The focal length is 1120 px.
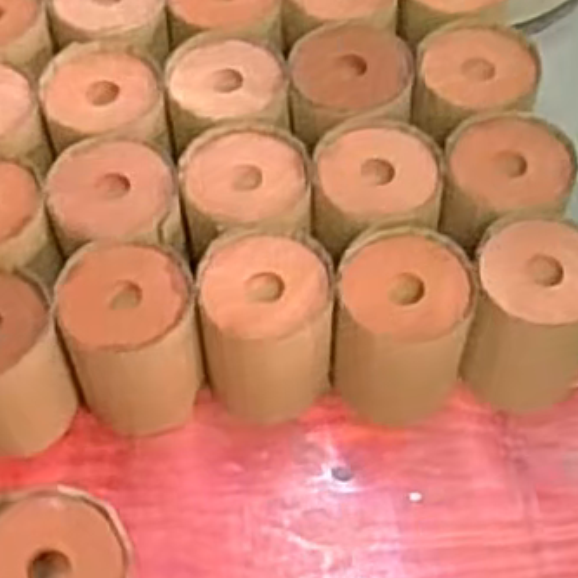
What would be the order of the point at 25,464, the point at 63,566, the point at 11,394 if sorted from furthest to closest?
the point at 25,464, the point at 11,394, the point at 63,566

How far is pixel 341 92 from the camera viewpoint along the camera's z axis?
75.7 centimetres

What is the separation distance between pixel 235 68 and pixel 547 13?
87.2 centimetres

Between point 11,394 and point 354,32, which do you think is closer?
point 11,394

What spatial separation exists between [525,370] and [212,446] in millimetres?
208

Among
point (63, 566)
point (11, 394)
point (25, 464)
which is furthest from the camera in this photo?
point (25, 464)

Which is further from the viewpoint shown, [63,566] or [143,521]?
[143,521]

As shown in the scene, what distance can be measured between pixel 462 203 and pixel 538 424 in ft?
0.502

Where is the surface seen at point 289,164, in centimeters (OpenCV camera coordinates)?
(0.0, -8.1, 73.1)

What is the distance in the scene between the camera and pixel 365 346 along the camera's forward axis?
0.678 metres

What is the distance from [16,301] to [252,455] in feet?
0.596

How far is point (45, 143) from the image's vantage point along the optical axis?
2.491 ft

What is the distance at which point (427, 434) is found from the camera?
0.733 meters

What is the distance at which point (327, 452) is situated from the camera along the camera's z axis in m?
0.730

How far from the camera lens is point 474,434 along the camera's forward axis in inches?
28.86

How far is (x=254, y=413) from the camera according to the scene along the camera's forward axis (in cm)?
71.6

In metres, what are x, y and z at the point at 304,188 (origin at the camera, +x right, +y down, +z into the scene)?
(0.010, -0.065, 0.728)

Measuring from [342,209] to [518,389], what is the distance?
0.533ft

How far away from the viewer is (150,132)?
0.765m

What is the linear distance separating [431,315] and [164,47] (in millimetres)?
291

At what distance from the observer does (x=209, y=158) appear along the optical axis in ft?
2.415

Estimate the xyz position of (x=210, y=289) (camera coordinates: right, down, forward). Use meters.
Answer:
(-0.048, 0.000, 0.684)

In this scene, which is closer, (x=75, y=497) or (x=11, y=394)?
(x=75, y=497)
